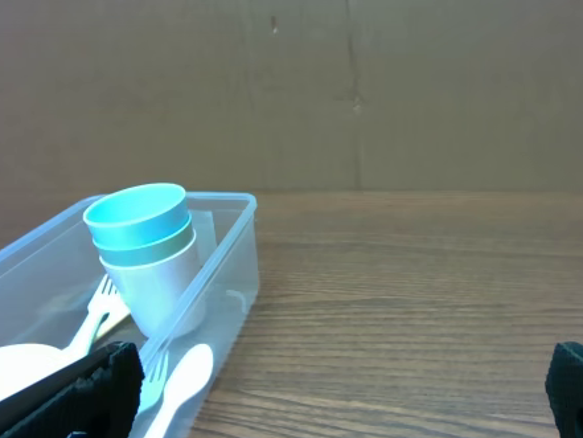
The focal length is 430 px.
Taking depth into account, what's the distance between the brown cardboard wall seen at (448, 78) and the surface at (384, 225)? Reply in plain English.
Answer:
It comes to 20.5 centimeters.
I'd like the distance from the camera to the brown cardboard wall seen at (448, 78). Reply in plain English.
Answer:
Close to 52.5 centimeters.
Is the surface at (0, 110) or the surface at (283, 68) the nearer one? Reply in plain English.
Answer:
That would be the surface at (283, 68).
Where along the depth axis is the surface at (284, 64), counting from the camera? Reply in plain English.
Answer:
That's 57.7 centimeters.
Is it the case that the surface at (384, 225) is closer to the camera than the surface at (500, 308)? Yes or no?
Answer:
no
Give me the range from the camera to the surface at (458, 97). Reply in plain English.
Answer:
I'd say 53.1 centimeters.
